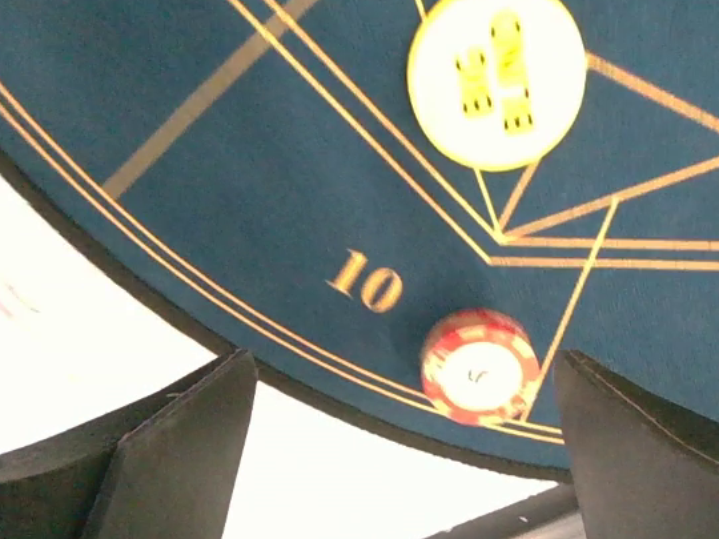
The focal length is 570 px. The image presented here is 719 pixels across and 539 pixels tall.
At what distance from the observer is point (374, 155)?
0.589ft

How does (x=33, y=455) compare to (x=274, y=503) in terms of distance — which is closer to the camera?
(x=33, y=455)

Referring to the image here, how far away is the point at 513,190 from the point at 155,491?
0.13 metres

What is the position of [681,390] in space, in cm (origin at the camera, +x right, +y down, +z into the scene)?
(12.2, 4.6, 20.3)

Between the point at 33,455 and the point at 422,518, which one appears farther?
the point at 422,518

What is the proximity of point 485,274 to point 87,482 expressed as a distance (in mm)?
143

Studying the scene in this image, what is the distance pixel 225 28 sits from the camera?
169mm

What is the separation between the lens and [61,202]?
19.6 cm

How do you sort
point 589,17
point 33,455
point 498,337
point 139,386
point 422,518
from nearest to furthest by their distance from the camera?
1. point 33,455
2. point 589,17
3. point 498,337
4. point 139,386
5. point 422,518

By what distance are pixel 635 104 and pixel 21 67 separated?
183mm

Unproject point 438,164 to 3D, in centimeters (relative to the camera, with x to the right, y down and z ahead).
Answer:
(2.5, -3.3, 17.9)

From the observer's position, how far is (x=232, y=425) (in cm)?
13.1

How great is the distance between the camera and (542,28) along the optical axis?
0.16 m

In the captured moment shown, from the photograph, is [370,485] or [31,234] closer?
[31,234]

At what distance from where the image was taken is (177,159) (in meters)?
0.19

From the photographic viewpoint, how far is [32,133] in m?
0.19

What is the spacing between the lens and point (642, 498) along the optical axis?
0.09m

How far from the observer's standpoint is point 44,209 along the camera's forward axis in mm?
198

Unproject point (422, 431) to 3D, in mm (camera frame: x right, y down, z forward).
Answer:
(25, 64, 223)

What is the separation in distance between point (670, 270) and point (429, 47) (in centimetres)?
11.0

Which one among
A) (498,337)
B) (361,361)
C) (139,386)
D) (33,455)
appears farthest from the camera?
(139,386)

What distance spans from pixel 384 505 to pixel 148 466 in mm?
185

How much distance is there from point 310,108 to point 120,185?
0.07m
